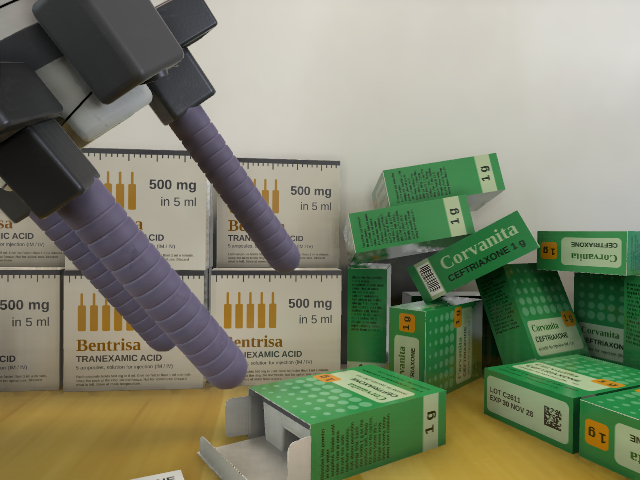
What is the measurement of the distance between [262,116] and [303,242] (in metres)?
0.129

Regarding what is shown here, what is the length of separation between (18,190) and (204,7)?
11.9 cm

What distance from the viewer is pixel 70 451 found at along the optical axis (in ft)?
0.879

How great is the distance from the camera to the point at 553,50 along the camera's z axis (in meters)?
0.480

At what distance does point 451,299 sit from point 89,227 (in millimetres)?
321

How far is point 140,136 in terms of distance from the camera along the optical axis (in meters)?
0.440

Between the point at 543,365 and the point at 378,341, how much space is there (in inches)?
4.73

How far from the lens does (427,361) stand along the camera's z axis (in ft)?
1.144

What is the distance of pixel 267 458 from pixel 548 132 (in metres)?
0.404

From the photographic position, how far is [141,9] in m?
0.164

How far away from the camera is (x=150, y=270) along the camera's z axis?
16.6 cm

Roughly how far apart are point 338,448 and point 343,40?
1.198 feet

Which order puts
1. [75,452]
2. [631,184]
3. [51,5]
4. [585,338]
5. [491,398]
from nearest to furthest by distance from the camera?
[51,5] → [75,452] → [491,398] → [585,338] → [631,184]

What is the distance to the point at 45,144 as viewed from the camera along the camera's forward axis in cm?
13.9

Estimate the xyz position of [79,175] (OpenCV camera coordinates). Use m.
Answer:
(-0.073, -0.020, 0.148)

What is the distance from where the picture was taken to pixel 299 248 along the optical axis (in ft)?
1.356

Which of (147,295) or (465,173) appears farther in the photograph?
(465,173)

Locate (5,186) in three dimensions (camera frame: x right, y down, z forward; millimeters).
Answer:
(-113, -19, 174)

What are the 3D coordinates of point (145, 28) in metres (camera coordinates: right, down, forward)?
(-0.059, -0.071, 0.163)

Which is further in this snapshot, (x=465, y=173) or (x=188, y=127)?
(x=465, y=173)

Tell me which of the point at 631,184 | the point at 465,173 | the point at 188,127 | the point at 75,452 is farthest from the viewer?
the point at 631,184

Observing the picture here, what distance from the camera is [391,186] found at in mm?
386

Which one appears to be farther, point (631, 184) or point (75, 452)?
point (631, 184)
